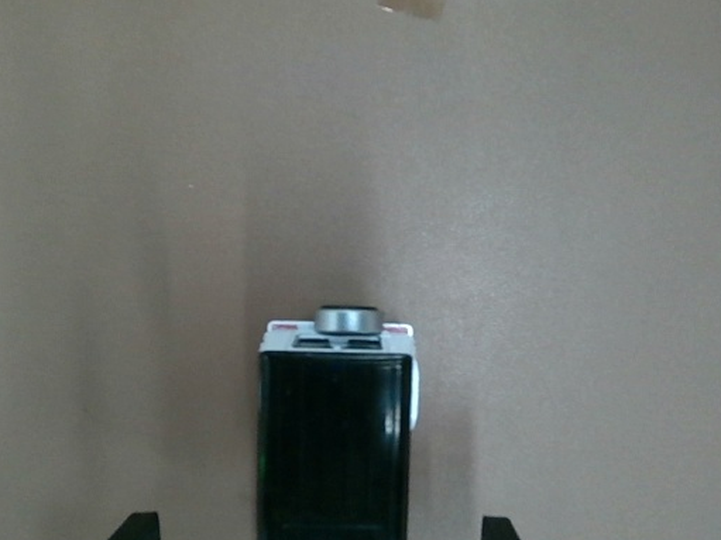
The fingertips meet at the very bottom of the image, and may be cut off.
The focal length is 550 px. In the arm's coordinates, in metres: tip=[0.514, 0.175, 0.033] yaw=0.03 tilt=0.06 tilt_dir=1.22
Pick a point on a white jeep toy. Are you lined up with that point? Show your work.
White jeep toy: pixel (333, 478)
Spot straight below the gripper: (325, 530)
Gap right in the picture ~ 0.003 m
Gap up in the picture ~ 0.018 m
Picture right, in the arm's axes = (cos(yaw), sin(yaw)) = (cos(0.03), sin(0.03)) = (1.000, 0.030)
Picture up, in the arm's axes = (-sin(yaw), cos(yaw)) = (-0.030, 1.000)
Move = gap right * picture right + gap up * picture up = 0.003 * (1.000, 0.030) + 0.018 * (-0.030, 1.000) = (0.002, 0.018) m
New position = tip + move = (0.514, 0.175) + (0.002, 0.018) = (0.516, 0.193) m
Length of the move = sqrt(0.002**2 + 0.018**2) = 0.018 m
Lined up (within 0.02 m)? 0.018 < 0.02, so yes
